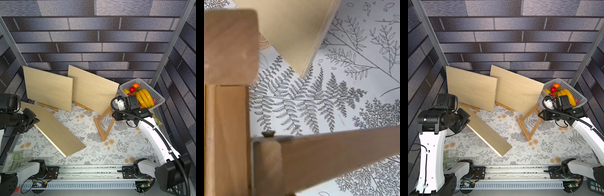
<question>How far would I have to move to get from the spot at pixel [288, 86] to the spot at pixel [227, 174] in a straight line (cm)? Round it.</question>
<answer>23 cm</answer>
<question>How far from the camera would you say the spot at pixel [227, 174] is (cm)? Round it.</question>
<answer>9 cm</answer>
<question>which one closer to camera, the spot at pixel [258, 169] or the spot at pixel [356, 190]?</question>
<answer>the spot at pixel [258, 169]</answer>
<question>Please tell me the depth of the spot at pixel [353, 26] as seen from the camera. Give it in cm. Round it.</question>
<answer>31 cm</answer>
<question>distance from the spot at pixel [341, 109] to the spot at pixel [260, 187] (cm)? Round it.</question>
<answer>21 cm</answer>
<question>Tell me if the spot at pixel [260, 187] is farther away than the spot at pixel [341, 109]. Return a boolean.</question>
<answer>false</answer>
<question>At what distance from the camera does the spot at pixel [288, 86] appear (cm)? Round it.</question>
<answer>31 cm</answer>
